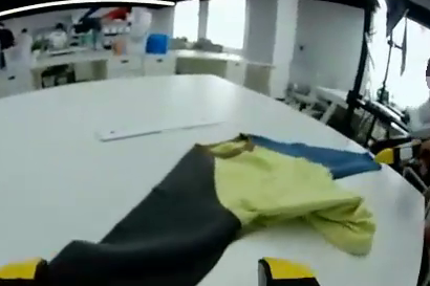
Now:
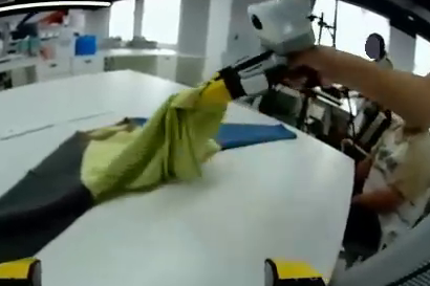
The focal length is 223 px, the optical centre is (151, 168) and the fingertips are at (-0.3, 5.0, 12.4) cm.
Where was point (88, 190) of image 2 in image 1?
[239, 221]
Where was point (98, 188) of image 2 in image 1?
[248, 219]
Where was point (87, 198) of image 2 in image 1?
[235, 231]
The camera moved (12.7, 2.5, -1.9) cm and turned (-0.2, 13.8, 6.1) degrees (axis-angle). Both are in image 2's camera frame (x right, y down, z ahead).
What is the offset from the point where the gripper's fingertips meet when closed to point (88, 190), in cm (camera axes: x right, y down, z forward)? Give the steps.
In image 1: (239, 221)
Lens distortion: too large to triangulate
Depth ≈ 27.4 cm
Right of the camera ≈ -8.0 cm
Down from the camera ≈ 2.8 cm
From the fingertips = (right, down, depth) − fingertips = (-8.0, 2.8, 27.4) − (-0.3, 5.0, 12.4) = (-7.7, -2.2, 15.0) cm
If I closed now, would that point be between the fingertips? no
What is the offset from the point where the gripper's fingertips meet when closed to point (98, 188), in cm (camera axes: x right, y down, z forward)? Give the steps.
In image 1: (248, 219)
Lens distortion: too large to triangulate
Depth ≈ 27.8 cm
Right of the camera ≈ -6.9 cm
Down from the camera ≈ 2.6 cm
From the fingertips = (right, down, depth) − fingertips = (-6.9, 2.6, 27.8) − (-0.3, 5.0, 12.4) = (-6.6, -2.4, 15.4) cm
If I closed now, would that point be between the fingertips? no
